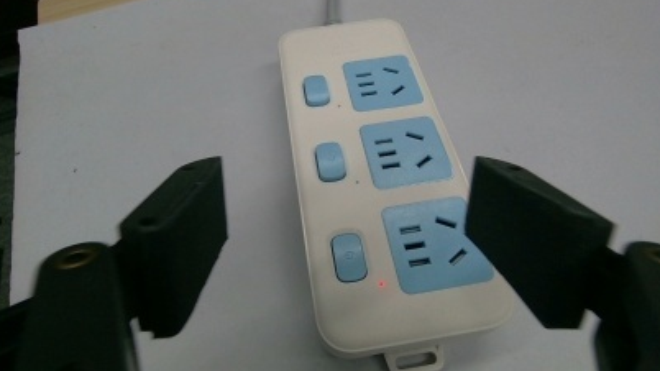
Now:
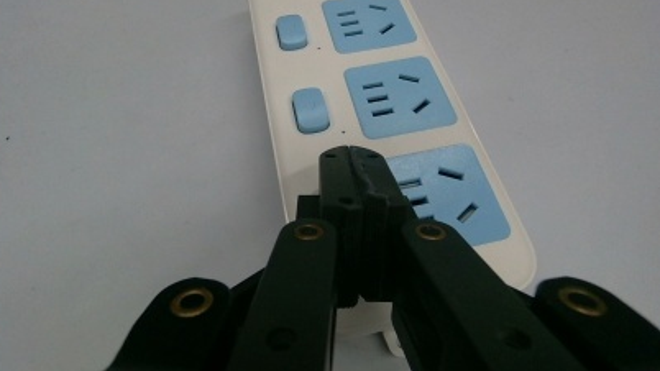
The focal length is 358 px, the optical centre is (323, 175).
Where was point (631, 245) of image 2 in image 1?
hidden
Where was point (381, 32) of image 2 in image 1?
[393, 92]
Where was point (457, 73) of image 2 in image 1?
[461, 124]
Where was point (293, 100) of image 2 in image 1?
[315, 153]
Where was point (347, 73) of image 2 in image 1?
[362, 129]
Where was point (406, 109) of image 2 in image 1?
[411, 163]
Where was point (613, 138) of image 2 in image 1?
[599, 190]
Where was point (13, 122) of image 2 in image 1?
[79, 155]
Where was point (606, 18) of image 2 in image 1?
[600, 77]
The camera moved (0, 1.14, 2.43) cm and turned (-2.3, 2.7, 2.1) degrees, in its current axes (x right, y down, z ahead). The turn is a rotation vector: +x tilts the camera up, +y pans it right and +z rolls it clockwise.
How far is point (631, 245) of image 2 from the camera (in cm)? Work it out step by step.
Same point in image 1: hidden, so can't triangulate
Estimated depth ≈ 13.0 cm
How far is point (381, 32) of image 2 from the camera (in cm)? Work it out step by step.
Same point in image 1: (393, 92)
Lens distortion: small
Corrected for the turn = (393, 92) rotated by (2.3, -2.7, -2.1) degrees = (373, 75)
Disparity in y = 75 − 32 = 43 px
Pixels from centre = 75 − 175 = -100 px
Depth = (focal length × move down − pixels from centre × move ahead) / disparity = (358 × 1.14 − (-100) × 2.43) / 43 = (408.12 − (-243)) / 43 = 651.12 / 43 = 15.1 cm
